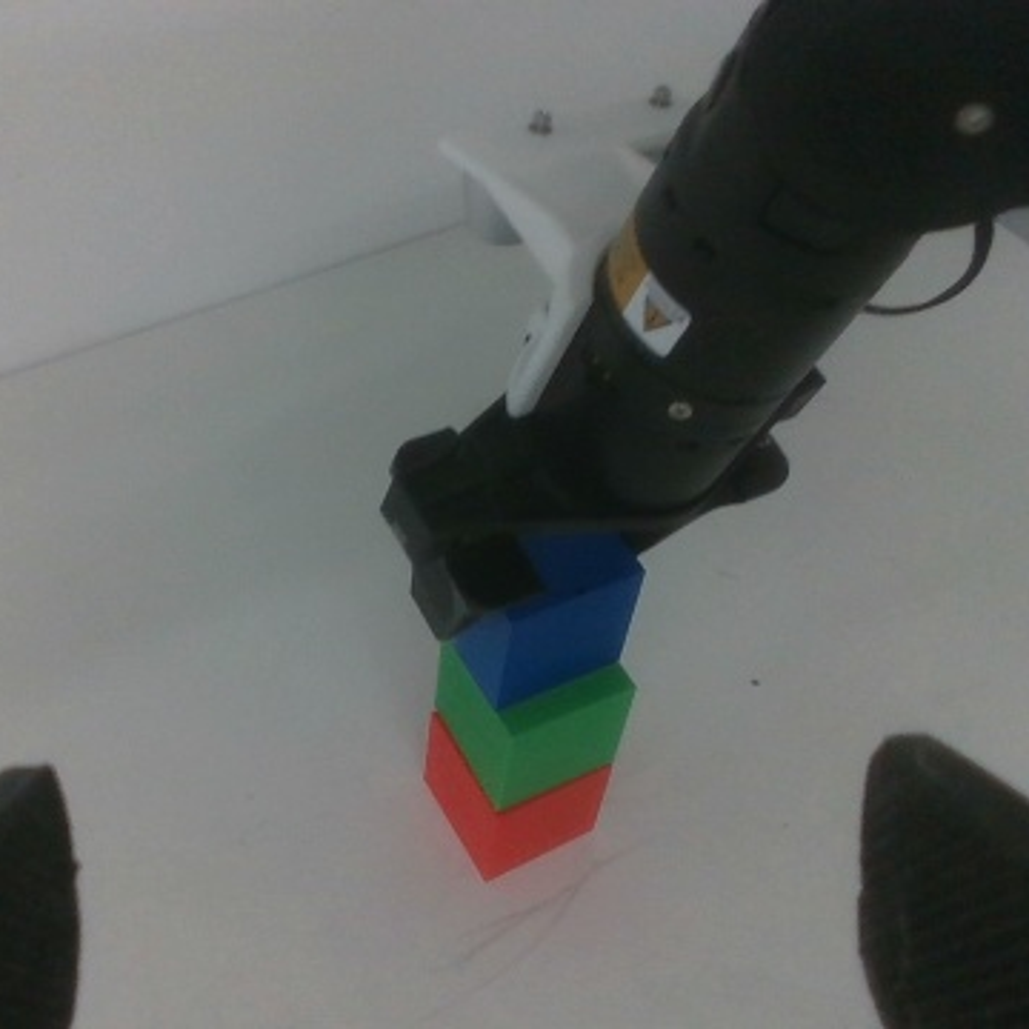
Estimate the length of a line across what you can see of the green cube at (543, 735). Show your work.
Real size: about 6.1 cm
Endpoints: (447, 724), (614, 744)
Size in pixels = sqrt((614 - 447)^2 + (744 - 724)^2) = 168 px
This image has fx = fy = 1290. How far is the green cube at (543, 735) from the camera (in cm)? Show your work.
Depth = focal length * real size / size in pixels = 1290 * 6.1 / 168 = 46.8 cm
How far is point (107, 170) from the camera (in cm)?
64.5
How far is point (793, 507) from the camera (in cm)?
65.5
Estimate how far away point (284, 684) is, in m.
0.574
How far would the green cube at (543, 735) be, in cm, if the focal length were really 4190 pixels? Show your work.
Depth = focal length * real size / size in pixels = 4190 * 6.1 / 168 = 152.1 cm
